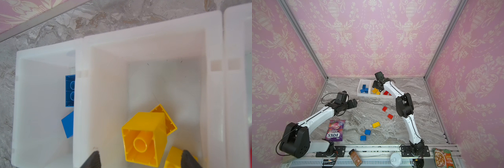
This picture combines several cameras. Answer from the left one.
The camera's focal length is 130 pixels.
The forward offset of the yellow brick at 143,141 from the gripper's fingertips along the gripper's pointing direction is 2.0 centimetres.
